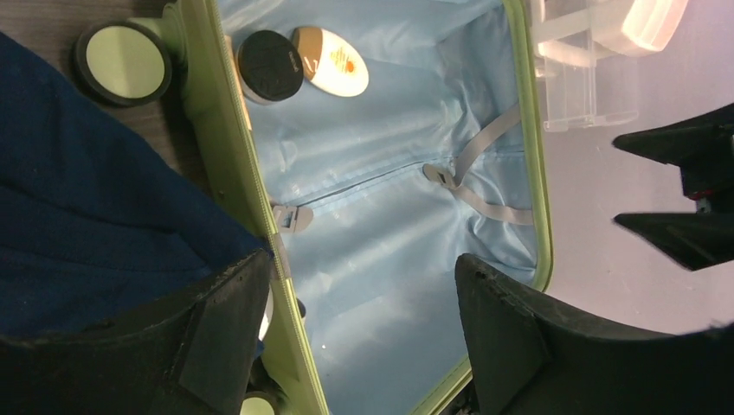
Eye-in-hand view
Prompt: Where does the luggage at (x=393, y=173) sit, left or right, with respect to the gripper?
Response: Right, that's it.

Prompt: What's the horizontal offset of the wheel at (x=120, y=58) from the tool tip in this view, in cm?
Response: 16.0 cm to the left to line up with the wheel at (x=120, y=58).

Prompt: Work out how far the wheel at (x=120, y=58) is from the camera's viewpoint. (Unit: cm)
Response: I'd estimate 24.4 cm.

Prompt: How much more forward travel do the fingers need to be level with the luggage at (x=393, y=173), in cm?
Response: Roughly 25.8 cm ahead of the tips.

